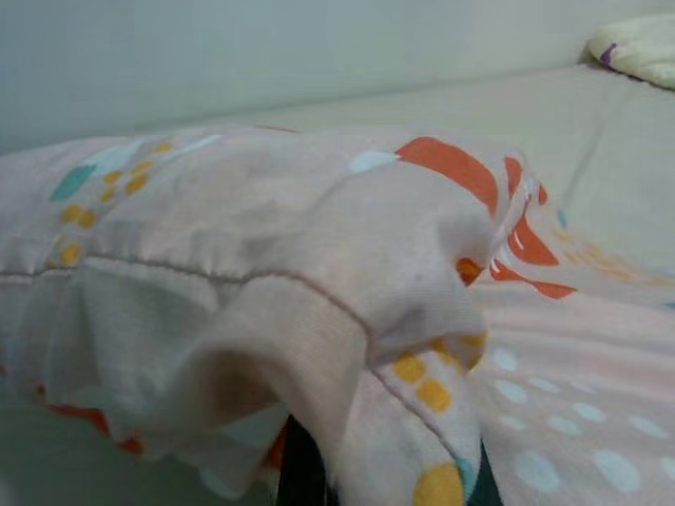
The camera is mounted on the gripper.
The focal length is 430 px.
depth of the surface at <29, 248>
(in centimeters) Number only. 11.6
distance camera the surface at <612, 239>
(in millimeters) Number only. 484
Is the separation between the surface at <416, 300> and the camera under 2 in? No
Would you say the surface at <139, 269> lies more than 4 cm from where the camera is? Yes
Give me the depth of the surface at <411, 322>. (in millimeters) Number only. 65
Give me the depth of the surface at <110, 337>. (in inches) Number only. 3.2
